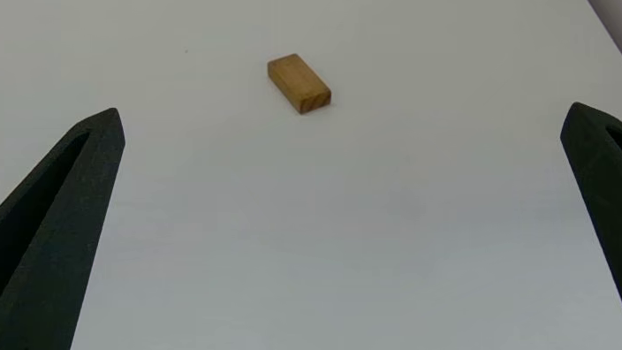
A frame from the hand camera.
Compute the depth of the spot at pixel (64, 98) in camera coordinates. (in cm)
Approximately 45.6 cm
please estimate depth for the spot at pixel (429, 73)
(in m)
Approximately 0.495 m
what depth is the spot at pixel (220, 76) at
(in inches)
Approximately 19.0 in
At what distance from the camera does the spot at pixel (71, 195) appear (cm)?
Approximately 9.4 cm
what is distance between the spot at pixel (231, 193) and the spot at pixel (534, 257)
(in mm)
Approximately 200 mm
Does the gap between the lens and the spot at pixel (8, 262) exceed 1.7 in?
Yes
